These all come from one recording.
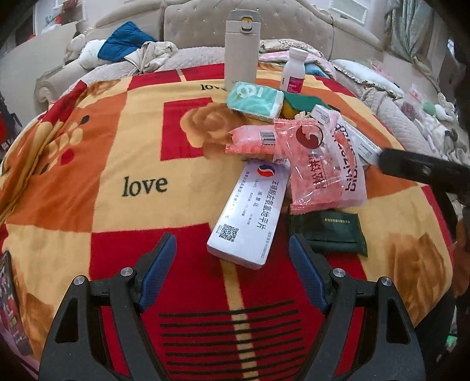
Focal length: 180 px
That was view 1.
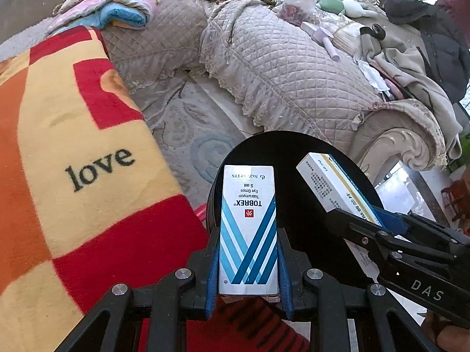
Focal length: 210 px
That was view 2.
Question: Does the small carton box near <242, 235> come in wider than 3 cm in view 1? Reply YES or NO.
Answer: YES

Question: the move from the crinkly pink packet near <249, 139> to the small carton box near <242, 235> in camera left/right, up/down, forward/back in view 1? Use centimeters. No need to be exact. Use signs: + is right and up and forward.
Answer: (-1, -8, -3)

